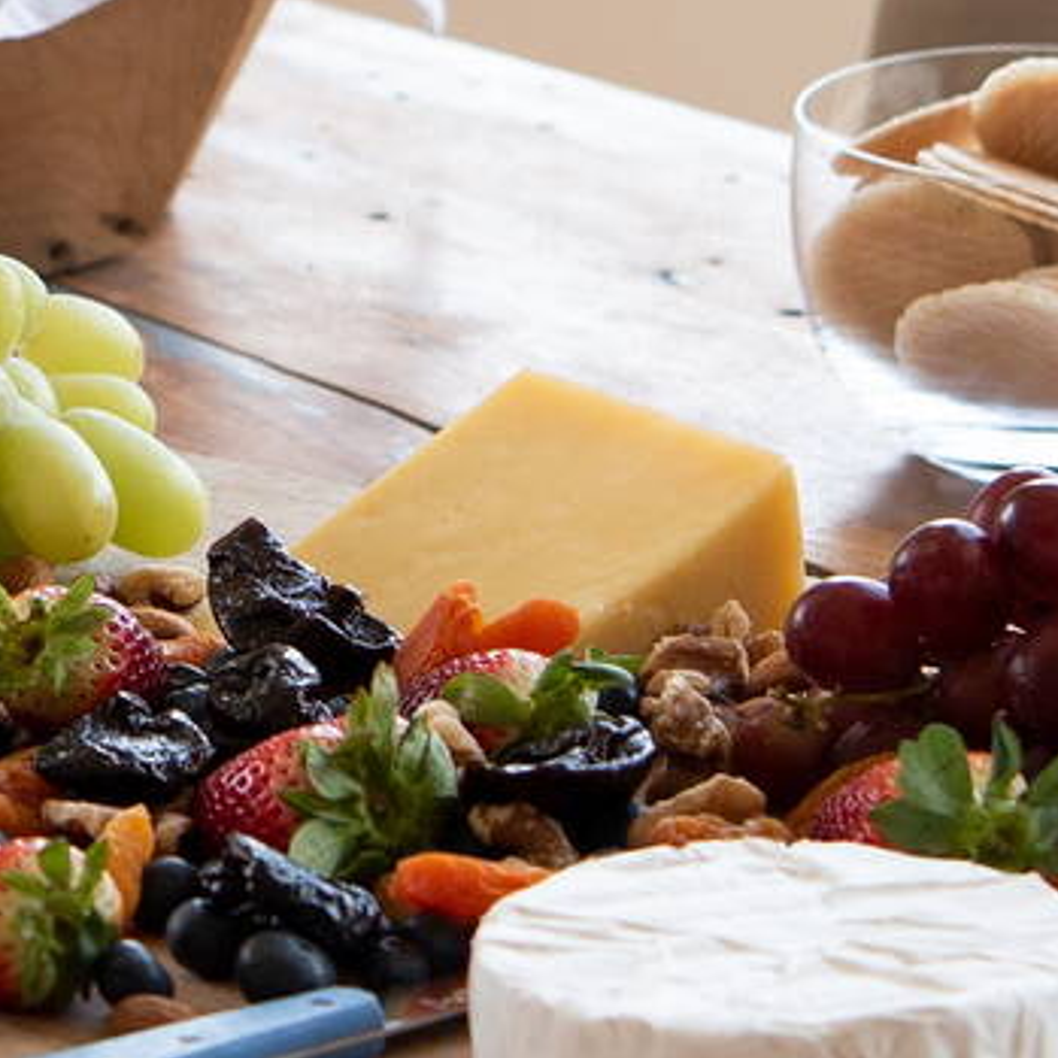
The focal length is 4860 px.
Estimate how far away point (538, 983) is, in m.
0.88
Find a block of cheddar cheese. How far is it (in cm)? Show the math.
Pixel: (574, 519)
Endpoints: (313, 532), (798, 519)
Size in the image = sqrt((798 - 313)**2 + (532 - 519)**2) = 485 px
Actual size ~ 11.1 cm
Depth = focal length * actual size / size in the image = 4860 * 11.1 / 485 = 111.2 cm
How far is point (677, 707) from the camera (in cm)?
102.1
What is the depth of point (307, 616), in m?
1.05
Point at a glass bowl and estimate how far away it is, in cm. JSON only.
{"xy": [1053, 253], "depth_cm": 115.5}
